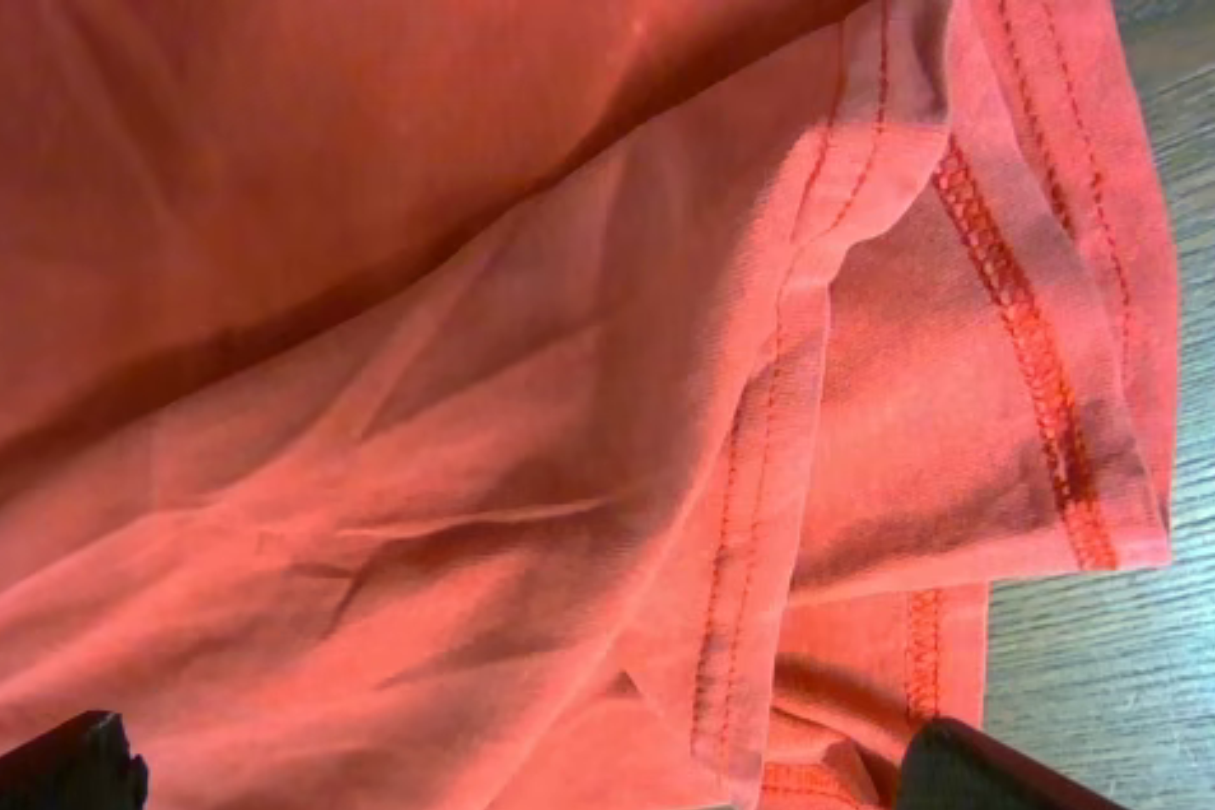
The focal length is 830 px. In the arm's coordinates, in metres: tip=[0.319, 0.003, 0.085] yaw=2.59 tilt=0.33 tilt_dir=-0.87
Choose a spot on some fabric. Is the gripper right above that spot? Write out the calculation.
Fabric: at (436, 396)
Where the gripper would land: (640, 511)
Error right in the image ~ -0.046 m
Error up in the image ~ 0.019 m
Image right, in the arm's axes = (cos(yaw), sin(yaw)) = (cos(2.59), sin(2.59)) = (-0.852, 0.524)
Image up, in the arm's axes = (-sin(yaw), cos(yaw)) = (-0.524, -0.852)
Move = error right * image right + error up * image up = -0.046 * (-0.852, 0.524) + 0.019 * (-0.524, -0.852) = (0.029, -0.040) m
Target = tip + move = (0.319, 0.003) + (0.029, -0.040) = (0.348, -0.037) m
Distance to move = sqrt(0.029**2 + (-0.040)**2) = 0.049 m
Lined up (within 0.02 m)? 0.049 >= 0.02, so no
